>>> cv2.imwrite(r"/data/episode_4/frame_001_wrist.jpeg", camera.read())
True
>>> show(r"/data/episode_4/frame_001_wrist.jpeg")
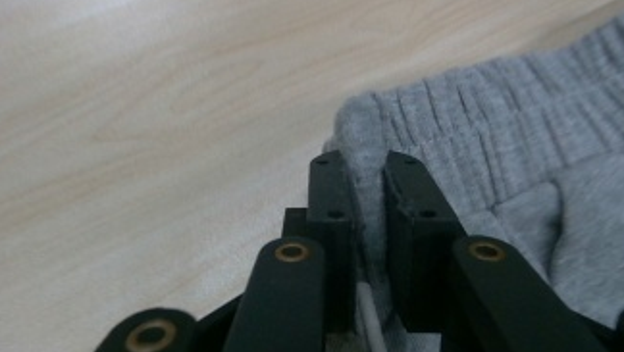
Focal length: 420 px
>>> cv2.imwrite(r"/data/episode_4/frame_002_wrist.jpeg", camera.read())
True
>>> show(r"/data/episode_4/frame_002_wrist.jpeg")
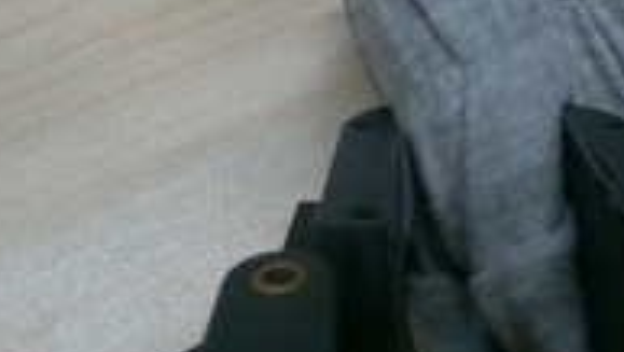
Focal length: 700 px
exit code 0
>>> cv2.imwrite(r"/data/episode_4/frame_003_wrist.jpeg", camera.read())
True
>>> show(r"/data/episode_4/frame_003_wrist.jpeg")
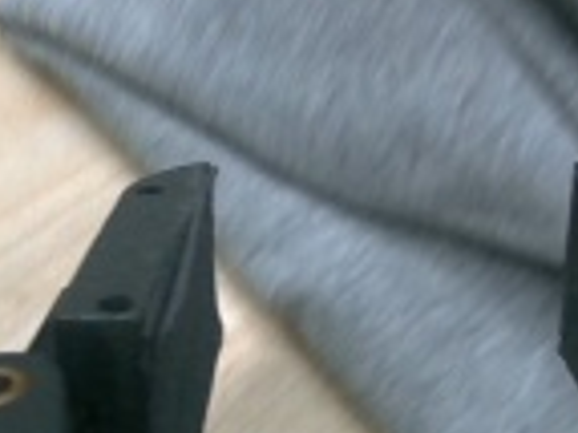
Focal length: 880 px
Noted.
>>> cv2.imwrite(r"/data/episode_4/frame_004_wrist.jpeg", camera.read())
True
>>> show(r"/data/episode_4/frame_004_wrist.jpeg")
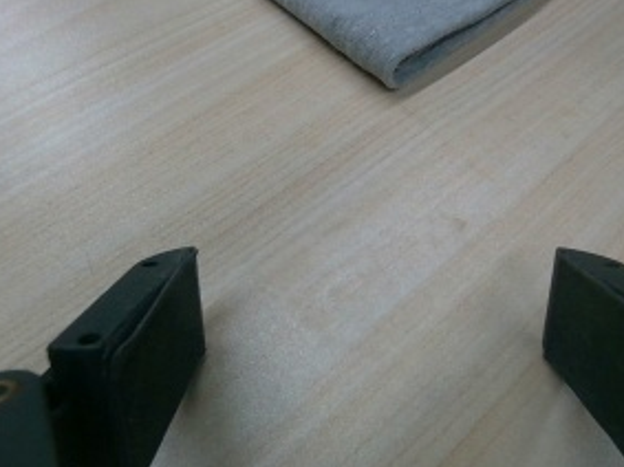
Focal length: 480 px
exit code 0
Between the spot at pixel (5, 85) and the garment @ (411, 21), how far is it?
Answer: The direct distance between the garment @ (411, 21) and the spot at pixel (5, 85) works out to 125 mm.
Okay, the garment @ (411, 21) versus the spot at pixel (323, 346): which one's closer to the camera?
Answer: Out of the garment @ (411, 21) and the spot at pixel (323, 346), closest to the camera is the spot at pixel (323, 346).
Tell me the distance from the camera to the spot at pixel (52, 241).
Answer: The photo places the spot at pixel (52, 241) at a depth of 122 mm.
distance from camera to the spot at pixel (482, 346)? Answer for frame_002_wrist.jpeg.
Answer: The distance between the camera and the spot at pixel (482, 346) comes out to 93 mm.
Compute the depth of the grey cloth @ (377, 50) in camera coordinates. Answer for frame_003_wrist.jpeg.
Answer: The grey cloth @ (377, 50) is at a depth of 160 mm.
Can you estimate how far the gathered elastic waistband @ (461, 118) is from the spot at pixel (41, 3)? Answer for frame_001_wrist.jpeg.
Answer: The distance separating the spot at pixel (41, 3) and the gathered elastic waistband @ (461, 118) is roughly 164 mm.
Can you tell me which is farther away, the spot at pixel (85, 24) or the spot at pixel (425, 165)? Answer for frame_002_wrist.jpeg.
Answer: Of the spot at pixel (85, 24) and the spot at pixel (425, 165), the one with the larger depth is the spot at pixel (85, 24).
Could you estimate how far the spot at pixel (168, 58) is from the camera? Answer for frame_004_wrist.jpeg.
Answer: The estimated depth of the spot at pixel (168, 58) from the camera is 156 mm.
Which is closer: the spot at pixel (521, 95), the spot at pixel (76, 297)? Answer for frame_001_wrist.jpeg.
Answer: Of the spot at pixel (76, 297) and the spot at pixel (521, 95), the one nearer the lens is the spot at pixel (76, 297).
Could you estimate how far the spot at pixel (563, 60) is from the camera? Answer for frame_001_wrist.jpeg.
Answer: Measured from the camera, the spot at pixel (563, 60) is 165 mm away.
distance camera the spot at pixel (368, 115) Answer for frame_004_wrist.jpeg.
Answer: The estimated depth of the spot at pixel (368, 115) from the camera is 142 mm.
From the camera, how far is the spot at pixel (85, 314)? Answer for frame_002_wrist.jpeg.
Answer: The spot at pixel (85, 314) sits 113 mm from the camera.
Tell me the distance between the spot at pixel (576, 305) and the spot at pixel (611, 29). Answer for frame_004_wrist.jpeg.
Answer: The segment joining the spot at pixel (576, 305) and the spot at pixel (611, 29) has a length of 130 mm.
